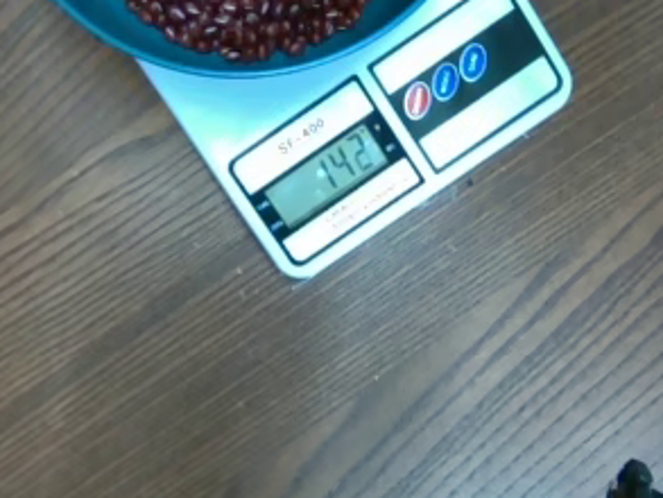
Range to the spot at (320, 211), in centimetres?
32.5
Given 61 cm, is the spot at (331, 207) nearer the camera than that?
yes
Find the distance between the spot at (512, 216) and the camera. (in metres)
0.348
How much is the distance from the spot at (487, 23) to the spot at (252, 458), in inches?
8.7
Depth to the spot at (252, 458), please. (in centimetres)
34.3
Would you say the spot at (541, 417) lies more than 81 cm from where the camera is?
no
